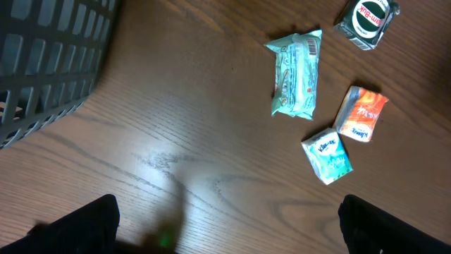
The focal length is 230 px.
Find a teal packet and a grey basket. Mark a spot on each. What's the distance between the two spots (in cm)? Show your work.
Teal packet: pixel (297, 48), depth: about 30.0 cm
Grey basket: pixel (55, 31), depth: about 16.9 cm
Offset across the image: about 22.2 cm
Depth offset = 30.0 - 16.9 = 13.1 cm
Total distance = sqrt(offset across the image^2 + depth offset^2) = sqrt(22.2^2 + 13.1^2) = 25.8 cm
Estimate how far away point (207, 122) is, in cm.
34.8
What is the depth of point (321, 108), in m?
0.357
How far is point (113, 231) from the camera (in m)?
0.095
